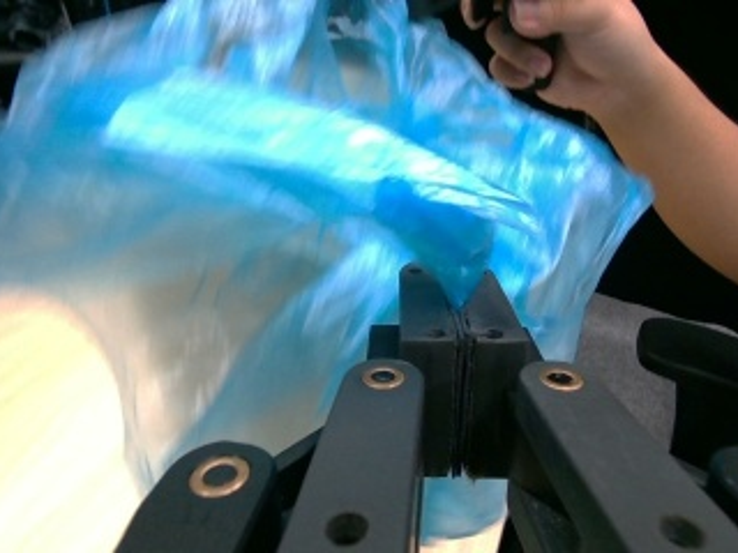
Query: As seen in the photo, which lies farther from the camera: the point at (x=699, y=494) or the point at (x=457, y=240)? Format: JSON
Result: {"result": "point at (x=457, y=240)"}
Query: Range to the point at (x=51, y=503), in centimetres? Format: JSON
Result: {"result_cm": 37.2}
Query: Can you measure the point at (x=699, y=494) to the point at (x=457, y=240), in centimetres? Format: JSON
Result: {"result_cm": 7.2}
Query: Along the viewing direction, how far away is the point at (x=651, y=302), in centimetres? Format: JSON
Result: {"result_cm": 136.9}
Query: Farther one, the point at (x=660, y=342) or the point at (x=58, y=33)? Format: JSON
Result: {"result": "point at (x=58, y=33)"}
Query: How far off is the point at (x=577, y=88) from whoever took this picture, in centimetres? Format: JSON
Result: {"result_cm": 31.8}
